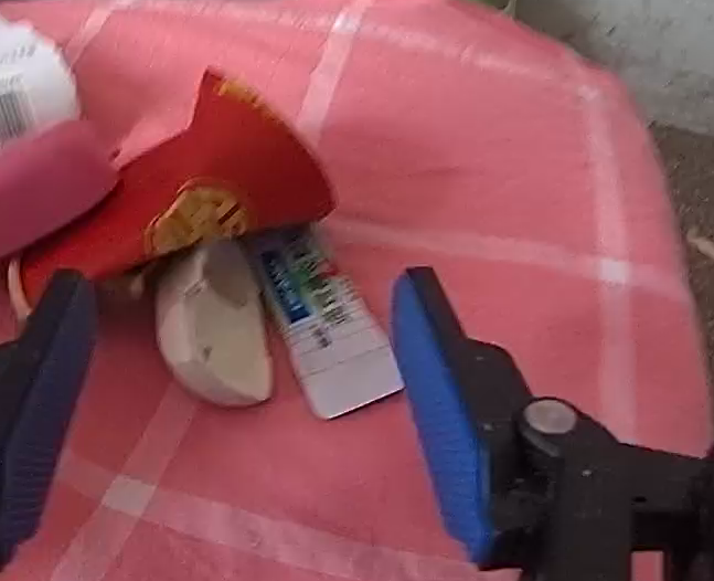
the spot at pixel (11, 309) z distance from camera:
16 centimetres
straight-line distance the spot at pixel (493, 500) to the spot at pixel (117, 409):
10 centimetres
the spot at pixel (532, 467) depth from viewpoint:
8 centimetres
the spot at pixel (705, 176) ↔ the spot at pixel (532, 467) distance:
105 centimetres
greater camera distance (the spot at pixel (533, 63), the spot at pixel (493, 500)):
the spot at pixel (533, 63)
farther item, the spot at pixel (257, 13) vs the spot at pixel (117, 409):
the spot at pixel (257, 13)
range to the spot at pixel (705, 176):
96 centimetres
